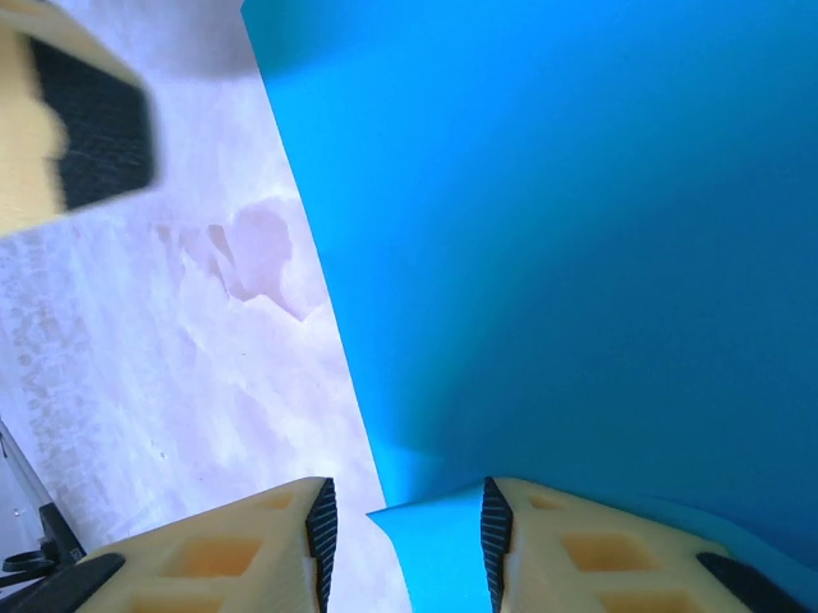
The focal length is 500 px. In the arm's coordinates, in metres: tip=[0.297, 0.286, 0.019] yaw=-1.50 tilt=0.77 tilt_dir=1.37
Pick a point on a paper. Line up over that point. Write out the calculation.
Paper: pixel (575, 230)
Going straight down, the gripper lands at: (448, 477)
Gap right in the picture ≈ 0.023 m
Gap up in the picture ≈ 0.051 m
Picture right, in the arm's axes = (cos(yaw), sin(yaw)) = (cos(-1.50), sin(-1.50)) = (0.071, -0.997)
Picture up, in the arm's axes = (-sin(yaw), cos(yaw)) = (0.997, 0.071)
Move = gap right * picture right + gap up * picture up = 0.023 * (0.071, -0.997) + 0.051 * (0.997, 0.071) = (0.052, -0.019) m
Goal = tip + move = (0.297, 0.286) + (0.052, -0.019) = (0.349, 0.267) m
Length of the move = sqrt(0.052^2 + (-0.019)^2) = 0.055 m
Lined up already (within 0.02 m)? 0.055 >= 0.02, so no
